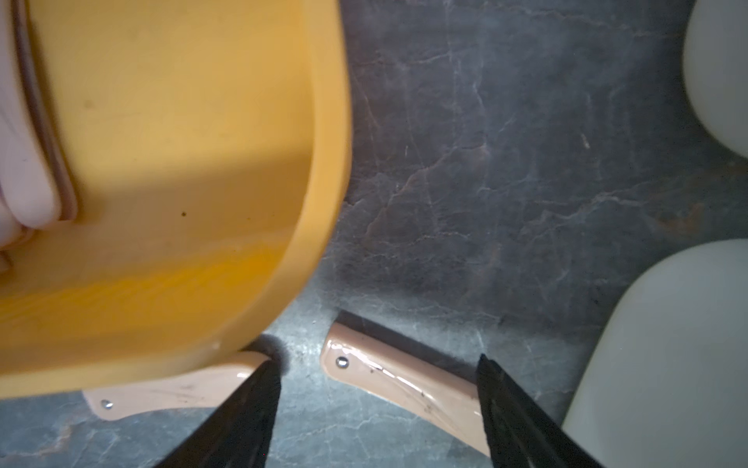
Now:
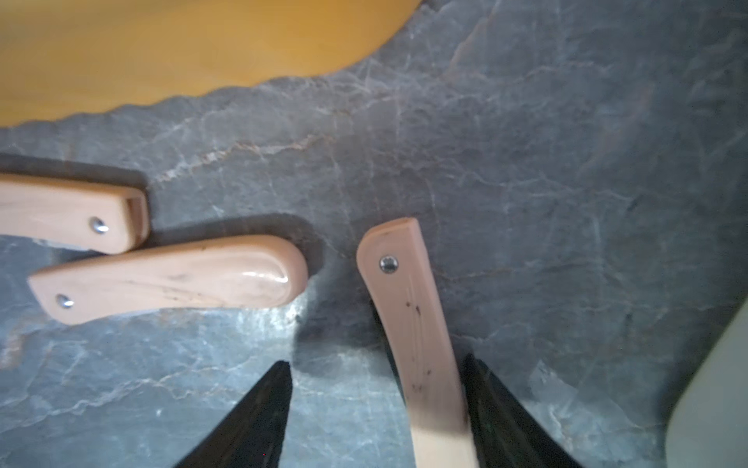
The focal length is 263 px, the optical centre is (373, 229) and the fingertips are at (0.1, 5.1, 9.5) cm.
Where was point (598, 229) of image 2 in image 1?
[481, 338]
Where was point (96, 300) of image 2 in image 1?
[129, 404]
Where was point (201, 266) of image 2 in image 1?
[204, 378]
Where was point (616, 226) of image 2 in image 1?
[493, 336]
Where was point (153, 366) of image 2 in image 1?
[169, 447]
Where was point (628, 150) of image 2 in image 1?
[491, 285]
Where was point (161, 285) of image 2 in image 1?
[176, 392]
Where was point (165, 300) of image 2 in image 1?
[178, 402]
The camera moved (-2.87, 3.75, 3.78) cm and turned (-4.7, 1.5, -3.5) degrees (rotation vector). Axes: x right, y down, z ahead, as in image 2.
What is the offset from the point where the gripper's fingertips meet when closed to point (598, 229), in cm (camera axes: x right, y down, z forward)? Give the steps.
Same point in image 1: (481, 338)
Lens distortion: small
Without the rotation = (481, 338) rotated by (4.7, -1.5, 3.5) degrees = (464, 318)
Parallax in x = 464 - 598 = -134 px
Pixels from centre = 464 - 373 = 91 px
Depth = (focal length · move right - pixels from centre · move ahead) / parallax = (263 · (-2.87) - 91 · 3.78) / (-134) = (-754.81 - 343.98) / (-134) = -1098.79 / (-134) = 8.2 cm
Right of the camera = (x - centre x) · depth / focal length = (598 - 373) · 8.2 / 263 = 7.0 cm
Down from the camera = (y - centre y) · depth / focal length = (229 - 229) · 8.2 / 263 = 0.0 cm
From the fingertips = (right, down, depth) - fingertips = (7.0, 0.0, 8.2) - (0.1, 5.1, 9.5) = (6.9, -5.1, -1.3) cm
Would closing now pinch that exact spot? no
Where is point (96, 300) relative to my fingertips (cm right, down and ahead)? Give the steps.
Same point in image 1: (129, 404)
Lens distortion: small, but non-square pixels can throw off triangulation
Depth by eye ≈ 9.3 cm
Right of the camera = (x - centre x) · depth / focal length = (96 - 373) · 9.3 / 263 = -9.8 cm
Down from the camera = (y - centre y) · depth / focal length = (300 - 229) · 9.3 / 263 = 2.5 cm
From the fingertips = (right, down, depth) - fingertips = (-9.8, 2.5, 9.3) - (0.1, 5.1, 9.5) = (-9.9, -2.6, -0.2) cm
Would closing now pinch that exact spot? no
